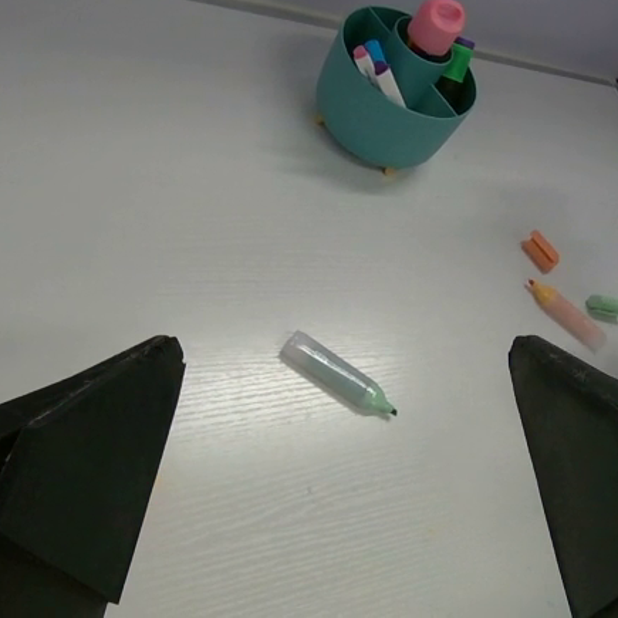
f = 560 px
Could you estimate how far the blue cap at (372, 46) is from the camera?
0.475 metres

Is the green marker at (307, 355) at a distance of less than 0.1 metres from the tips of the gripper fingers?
no

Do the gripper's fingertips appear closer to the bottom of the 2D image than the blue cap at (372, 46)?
yes

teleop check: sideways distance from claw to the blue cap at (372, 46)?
0.013 metres right

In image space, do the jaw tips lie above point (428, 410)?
yes

